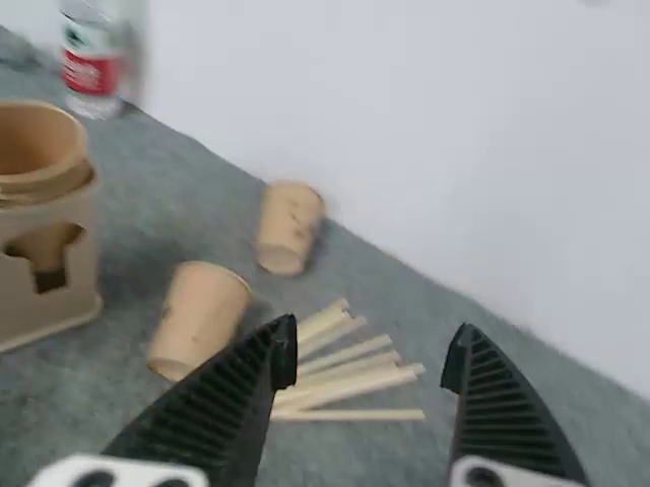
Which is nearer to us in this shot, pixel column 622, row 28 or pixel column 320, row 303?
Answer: pixel column 622, row 28
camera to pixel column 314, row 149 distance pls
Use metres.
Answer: 0.567 m
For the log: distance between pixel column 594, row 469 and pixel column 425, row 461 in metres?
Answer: 0.185 m
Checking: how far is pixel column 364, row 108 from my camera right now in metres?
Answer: 0.510 m
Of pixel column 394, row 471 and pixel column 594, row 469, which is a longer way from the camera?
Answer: pixel column 594, row 469
